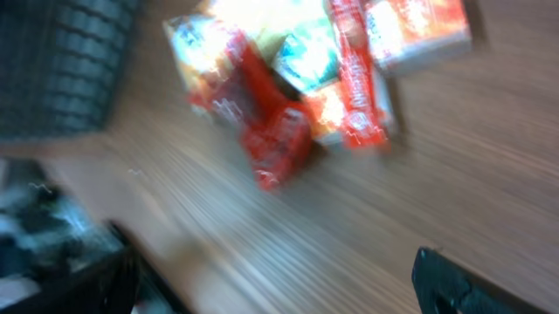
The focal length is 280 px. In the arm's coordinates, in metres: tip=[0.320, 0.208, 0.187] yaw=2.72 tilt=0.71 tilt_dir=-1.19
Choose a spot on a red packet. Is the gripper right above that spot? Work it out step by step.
Red packet: pixel (362, 129)
Spot straight below the gripper: (388, 202)
Error right in the picture ≈ -0.016 m
Error up in the picture ≈ 0.065 m
Picture right, in the arm's axes = (cos(yaw), sin(yaw)) = (cos(2.72), sin(2.72)) = (-0.912, 0.409)
Picture up, in the arm's axes = (-sin(yaw), cos(yaw)) = (-0.409, -0.912)
Move = error right × picture right + error up × picture up = -0.016 × (-0.912, 0.409) + 0.065 × (-0.409, -0.912) = (-0.012, -0.066) m
Target = tip + move = (0.320, 0.208) + (-0.012, -0.066) = (0.308, 0.142) m
Distance to move = √((-0.012)² + (-0.066)²) = 0.067 m
Lined up (within 0.02 m)? 0.067 ≥ 0.02, so no
